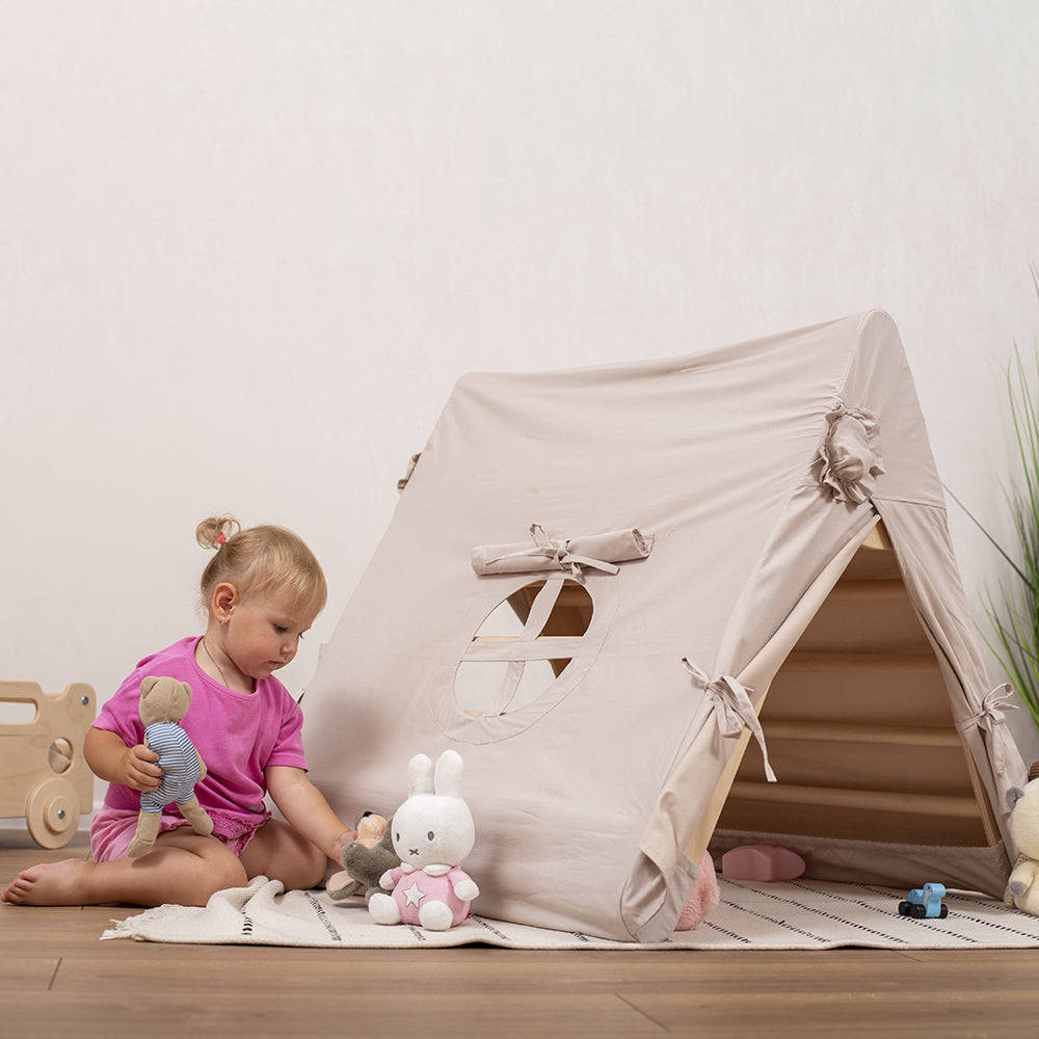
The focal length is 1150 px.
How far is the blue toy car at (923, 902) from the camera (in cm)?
138.5
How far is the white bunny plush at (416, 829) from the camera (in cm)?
122.8
